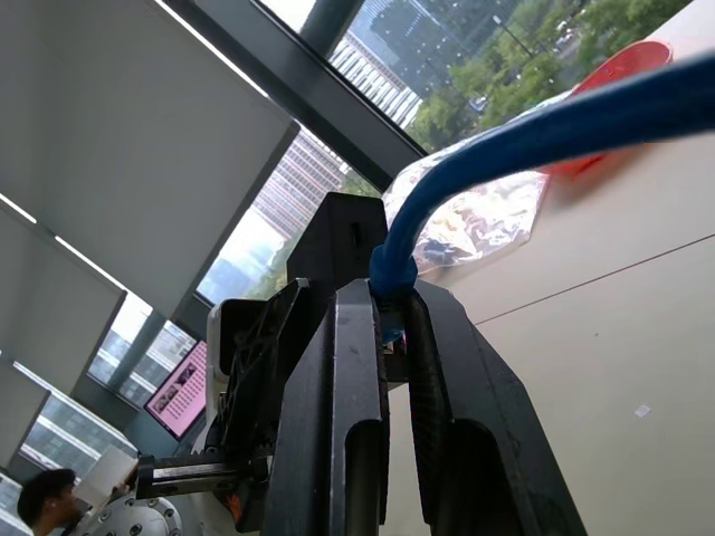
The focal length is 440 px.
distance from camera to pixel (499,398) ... 0.064 m.
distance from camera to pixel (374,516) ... 0.060 m.
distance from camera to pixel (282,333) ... 0.145 m.
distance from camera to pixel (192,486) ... 0.156 m.
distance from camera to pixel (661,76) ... 0.039 m.
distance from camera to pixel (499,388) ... 0.065 m.
